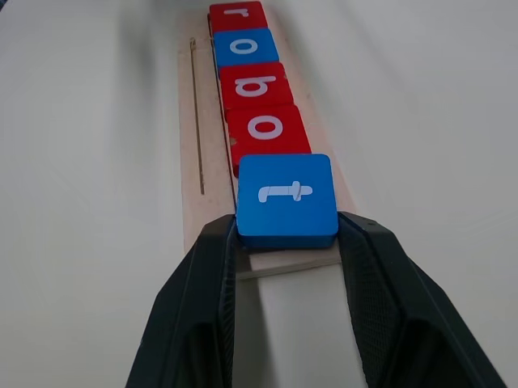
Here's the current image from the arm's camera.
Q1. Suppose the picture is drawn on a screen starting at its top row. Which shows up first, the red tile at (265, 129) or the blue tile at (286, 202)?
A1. the red tile

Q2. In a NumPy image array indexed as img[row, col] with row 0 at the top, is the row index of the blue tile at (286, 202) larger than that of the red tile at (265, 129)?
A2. yes

